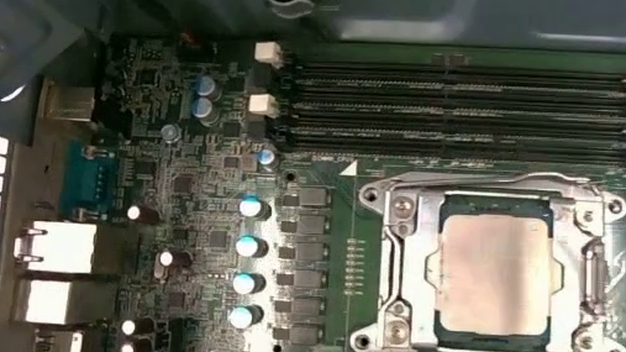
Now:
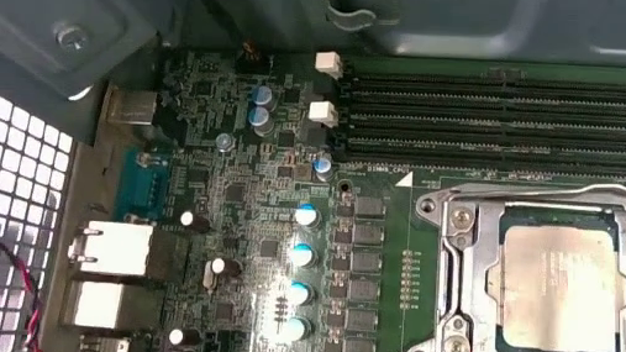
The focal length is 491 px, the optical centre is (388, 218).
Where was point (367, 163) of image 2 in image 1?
[312, 153]
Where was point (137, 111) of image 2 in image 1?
[75, 108]
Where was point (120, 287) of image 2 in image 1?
[68, 284]
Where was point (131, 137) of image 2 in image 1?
[74, 131]
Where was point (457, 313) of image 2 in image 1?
[398, 299]
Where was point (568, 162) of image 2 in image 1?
[509, 149]
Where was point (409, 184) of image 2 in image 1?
[353, 173]
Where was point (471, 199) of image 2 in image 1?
[412, 188]
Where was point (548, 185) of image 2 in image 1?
[489, 173]
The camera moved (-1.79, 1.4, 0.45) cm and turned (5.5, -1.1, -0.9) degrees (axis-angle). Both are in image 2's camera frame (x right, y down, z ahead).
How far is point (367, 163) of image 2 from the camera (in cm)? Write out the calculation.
Same point in image 1: (312, 153)
Lens distortion: small
Corrected for the turn = (312, 153) rotated by (-5.5, 1.1, 0.9) degrees = (323, 200)
Disparity in x = 323 - 367 = -44 px
Pixels from centre = 323 - 388 = -65 px
Depth = (focal length · move right - pixels from centre · move ahead) / disparity = (491 · (-1.79) - (-65) · 0.45) / (-44) = (-878.89 - (-29.25)) / (-44) = -849.64 / (-44) = 19.3 cm
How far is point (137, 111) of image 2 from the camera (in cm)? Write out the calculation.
Same point in image 1: (75, 108)
Lens distortion: small
Corrected for the turn = (75, 108) rotated by (-5.5, 1.1, 0.9) degrees = (95, 153)
Disparity in x = 95 - 137 = -42 px
Pixels from centre = 95 - 388 = -293 px
Depth = (focal length · move right - pixels from centre · move ahead) / disparity = (491 · (-1.79) - (-293) · 0.45) / (-42) = (-878.89 - (-131.85)) / (-42) = -747.04 / (-42) = 17.8 cm
